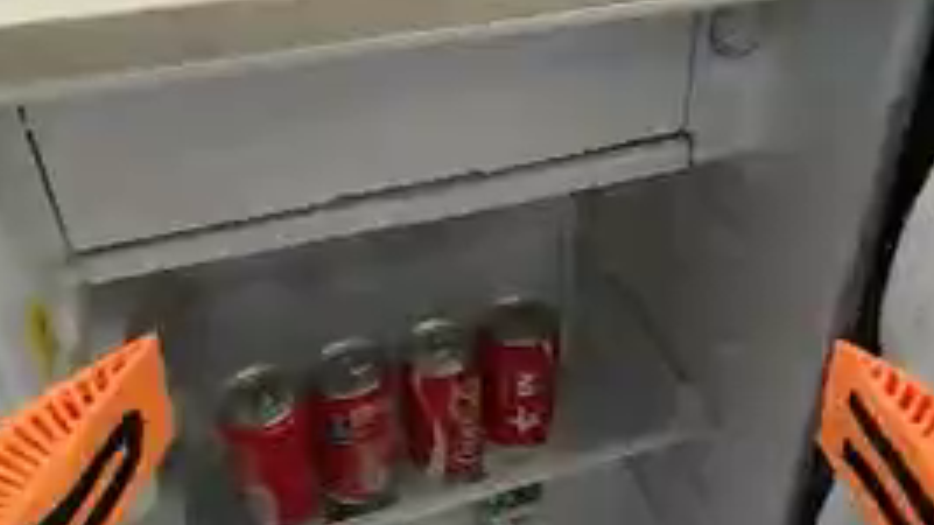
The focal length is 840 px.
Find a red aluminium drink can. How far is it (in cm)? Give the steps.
Pixel: (260, 414)
Edge pixels: (227, 459), (308, 437)
Span in the image = sqrt((308 - 227)**2 + (459 - 437)**2) = 84 px
Real span ~ 5.2 cm
Depth = focal length * real span / span in the image = 840 * 5.2 / 84 = 52.0 cm
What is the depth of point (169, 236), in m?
0.42
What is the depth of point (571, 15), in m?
0.32
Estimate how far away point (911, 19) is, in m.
0.38
